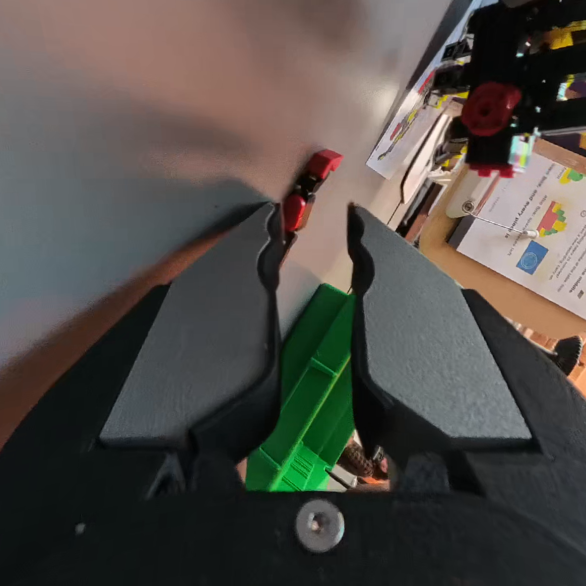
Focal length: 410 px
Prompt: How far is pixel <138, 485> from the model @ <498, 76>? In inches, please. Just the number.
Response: 5.4

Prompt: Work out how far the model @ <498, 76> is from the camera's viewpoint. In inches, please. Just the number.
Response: 4.5

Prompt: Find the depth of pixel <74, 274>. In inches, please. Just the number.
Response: 3.3

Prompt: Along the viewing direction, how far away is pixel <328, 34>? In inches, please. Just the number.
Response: 4.4

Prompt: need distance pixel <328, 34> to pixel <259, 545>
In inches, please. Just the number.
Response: 4.9

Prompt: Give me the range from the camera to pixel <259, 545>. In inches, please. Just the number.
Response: 2.1

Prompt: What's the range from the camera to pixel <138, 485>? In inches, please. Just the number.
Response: 2.5

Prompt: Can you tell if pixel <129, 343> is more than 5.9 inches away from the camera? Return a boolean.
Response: False

